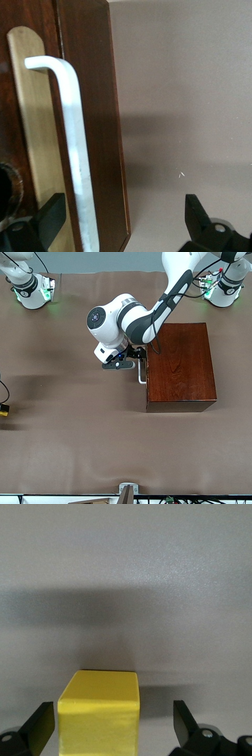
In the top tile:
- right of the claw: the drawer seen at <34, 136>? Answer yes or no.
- no
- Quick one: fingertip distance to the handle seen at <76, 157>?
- About 59 mm from the handle seen at <76, 157>.
